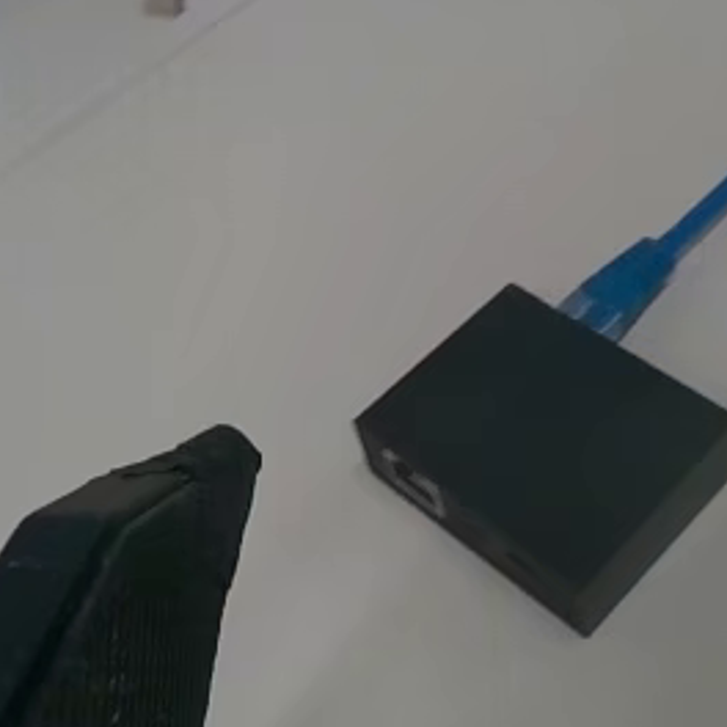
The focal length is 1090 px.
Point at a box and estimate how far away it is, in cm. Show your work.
Pixel: (549, 447)
Opposite edges: (433, 352), (675, 539)
Size in the image = √((675 - 433)² + (539 - 352)²) = 306 px
True size ≈ 5.7 cm
Depth = focal length · true size / size in the image = 1090 · 5.7 / 306 = 20.3 cm
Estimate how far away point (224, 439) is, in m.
0.102
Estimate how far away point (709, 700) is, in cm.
18.0
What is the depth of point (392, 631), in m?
0.195
